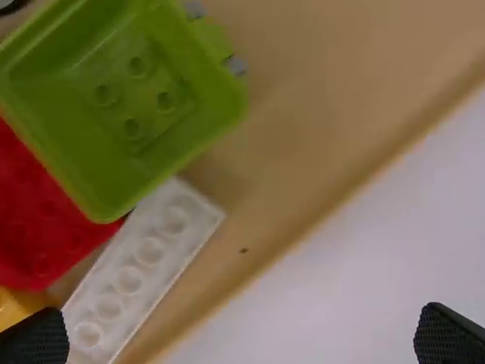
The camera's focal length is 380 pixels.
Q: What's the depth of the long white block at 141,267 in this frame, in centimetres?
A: The depth is 16.1 centimetres.
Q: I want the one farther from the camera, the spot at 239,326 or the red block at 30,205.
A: The spot at 239,326 is the more distant one.
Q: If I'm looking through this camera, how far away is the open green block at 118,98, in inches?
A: Looks like 5.6 inches.
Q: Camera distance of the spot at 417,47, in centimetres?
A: Estimated at 15.9 centimetres.
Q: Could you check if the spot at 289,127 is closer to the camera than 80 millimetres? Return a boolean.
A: False
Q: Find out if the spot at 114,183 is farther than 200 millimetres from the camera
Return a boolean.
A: False
